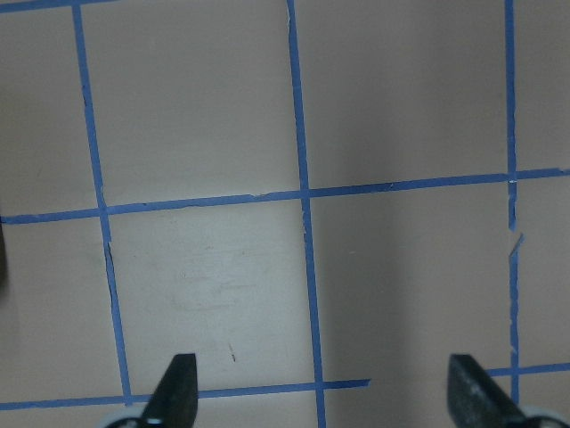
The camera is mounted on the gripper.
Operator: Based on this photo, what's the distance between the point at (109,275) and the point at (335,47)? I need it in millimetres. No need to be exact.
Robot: 375
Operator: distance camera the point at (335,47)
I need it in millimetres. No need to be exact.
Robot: 459
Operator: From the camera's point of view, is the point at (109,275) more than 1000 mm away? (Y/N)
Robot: N
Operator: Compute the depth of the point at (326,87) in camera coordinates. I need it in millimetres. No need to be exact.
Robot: 465
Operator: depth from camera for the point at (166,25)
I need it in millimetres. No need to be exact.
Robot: 459
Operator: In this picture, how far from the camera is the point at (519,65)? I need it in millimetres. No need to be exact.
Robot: 458
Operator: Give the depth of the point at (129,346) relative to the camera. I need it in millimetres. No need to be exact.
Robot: 506
